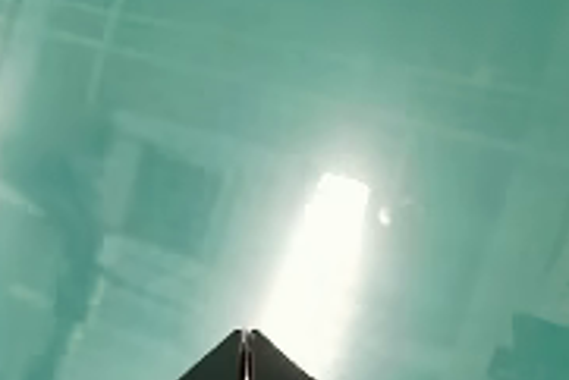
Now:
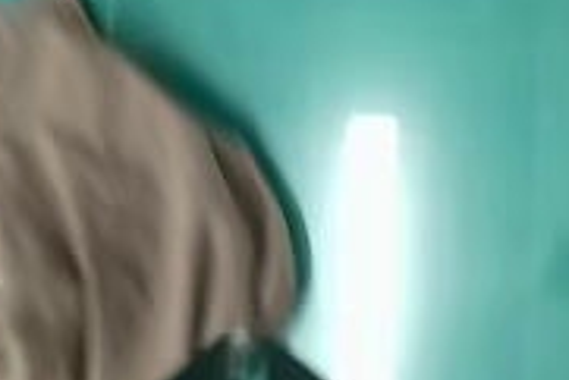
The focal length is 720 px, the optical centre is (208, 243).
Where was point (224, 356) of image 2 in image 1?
on the gripper
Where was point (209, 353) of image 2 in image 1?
on the gripper
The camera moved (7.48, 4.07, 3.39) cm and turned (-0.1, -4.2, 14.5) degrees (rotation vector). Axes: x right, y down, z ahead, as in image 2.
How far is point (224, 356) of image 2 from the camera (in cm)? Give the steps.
In image 1: it moves with the camera, so can't triangulate
Depth ≈ 14.9 cm
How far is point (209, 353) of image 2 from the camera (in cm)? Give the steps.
In image 1: it moves with the camera, so can't triangulate
Depth ≈ 15.0 cm
